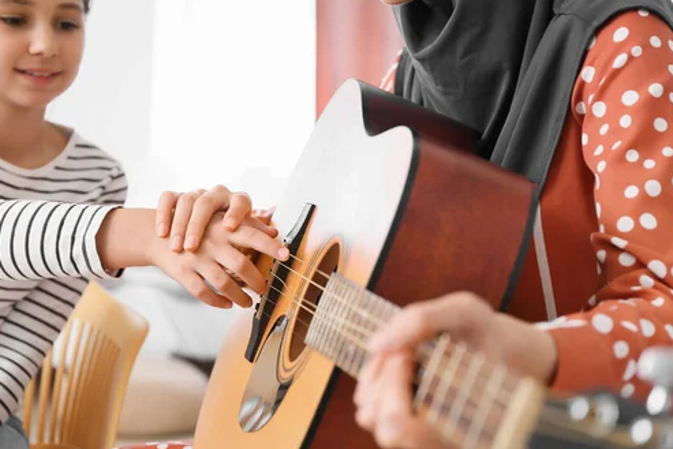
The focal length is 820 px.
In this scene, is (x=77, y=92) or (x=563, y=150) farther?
(x=77, y=92)

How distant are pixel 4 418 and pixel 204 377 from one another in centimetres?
127

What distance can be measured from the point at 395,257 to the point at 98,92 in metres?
2.20

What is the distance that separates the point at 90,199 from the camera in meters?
1.32

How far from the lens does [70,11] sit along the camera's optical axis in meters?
1.27

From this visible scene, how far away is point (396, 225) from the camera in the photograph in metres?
0.65

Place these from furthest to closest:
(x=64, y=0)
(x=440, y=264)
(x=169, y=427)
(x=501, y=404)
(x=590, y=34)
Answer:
1. (x=169, y=427)
2. (x=64, y=0)
3. (x=590, y=34)
4. (x=440, y=264)
5. (x=501, y=404)

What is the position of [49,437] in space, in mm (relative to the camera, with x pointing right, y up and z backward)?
(-551, -410, -1565)

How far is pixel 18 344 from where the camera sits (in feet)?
4.12

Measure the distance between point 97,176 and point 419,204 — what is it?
0.84 meters

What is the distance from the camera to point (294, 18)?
8.60 ft

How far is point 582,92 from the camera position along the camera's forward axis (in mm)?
832

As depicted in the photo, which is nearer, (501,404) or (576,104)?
(501,404)

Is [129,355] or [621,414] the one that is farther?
[129,355]

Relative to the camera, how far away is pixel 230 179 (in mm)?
2700

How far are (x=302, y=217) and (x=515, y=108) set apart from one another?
26 centimetres

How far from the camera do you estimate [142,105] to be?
267 cm

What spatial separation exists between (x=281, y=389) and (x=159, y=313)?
6.30ft

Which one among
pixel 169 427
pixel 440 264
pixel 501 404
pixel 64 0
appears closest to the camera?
pixel 501 404

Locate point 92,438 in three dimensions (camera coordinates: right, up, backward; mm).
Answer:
(-449, -394, -1499)

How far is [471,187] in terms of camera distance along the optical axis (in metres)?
0.68

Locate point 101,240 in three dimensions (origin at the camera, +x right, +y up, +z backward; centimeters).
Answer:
(-25, -2, -89)

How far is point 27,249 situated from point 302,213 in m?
0.30
